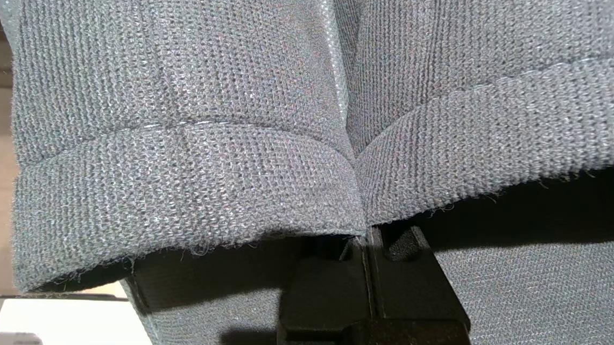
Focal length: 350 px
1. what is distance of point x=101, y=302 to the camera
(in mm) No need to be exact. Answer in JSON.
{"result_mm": 415}
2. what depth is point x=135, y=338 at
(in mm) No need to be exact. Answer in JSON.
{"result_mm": 404}
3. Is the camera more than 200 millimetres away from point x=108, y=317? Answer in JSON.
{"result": true}
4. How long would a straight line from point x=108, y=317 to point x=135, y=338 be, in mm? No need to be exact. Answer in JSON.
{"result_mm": 40}
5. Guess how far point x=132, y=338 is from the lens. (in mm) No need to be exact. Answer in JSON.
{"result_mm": 403}
